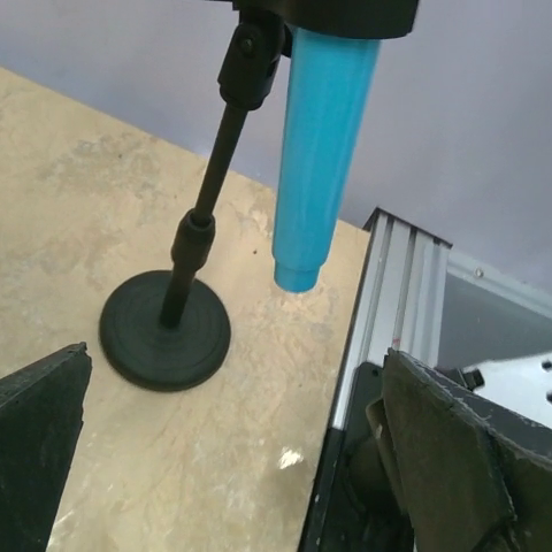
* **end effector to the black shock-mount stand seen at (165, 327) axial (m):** 0.161
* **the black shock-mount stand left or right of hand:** left
